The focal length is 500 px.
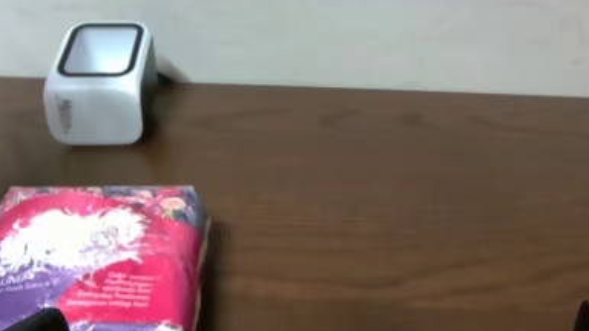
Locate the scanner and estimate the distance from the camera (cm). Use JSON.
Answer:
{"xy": [105, 80], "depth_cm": 45.8}

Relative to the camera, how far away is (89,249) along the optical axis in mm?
267

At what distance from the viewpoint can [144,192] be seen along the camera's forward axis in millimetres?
315

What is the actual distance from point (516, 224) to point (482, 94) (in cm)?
26.1

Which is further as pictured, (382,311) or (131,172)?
(131,172)

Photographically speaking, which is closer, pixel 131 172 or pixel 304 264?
pixel 304 264

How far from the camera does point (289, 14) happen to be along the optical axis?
56.5 centimetres

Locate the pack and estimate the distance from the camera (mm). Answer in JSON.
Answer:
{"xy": [74, 282], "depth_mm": 247}

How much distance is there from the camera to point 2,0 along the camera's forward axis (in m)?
0.577

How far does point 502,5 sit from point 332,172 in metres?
0.284

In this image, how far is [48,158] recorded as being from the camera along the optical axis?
1.527ft

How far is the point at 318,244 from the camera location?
36.3 cm

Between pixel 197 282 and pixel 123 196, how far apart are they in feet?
0.254

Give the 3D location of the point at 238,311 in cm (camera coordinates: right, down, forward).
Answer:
(-3.4, 9.1, 30.8)

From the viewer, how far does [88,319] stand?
0.233m

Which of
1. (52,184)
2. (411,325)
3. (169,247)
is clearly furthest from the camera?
(52,184)

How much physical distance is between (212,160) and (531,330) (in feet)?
0.979

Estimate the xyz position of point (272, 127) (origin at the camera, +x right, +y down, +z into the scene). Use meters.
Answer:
(-0.023, -0.039, 0.523)

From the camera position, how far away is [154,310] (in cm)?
24.1
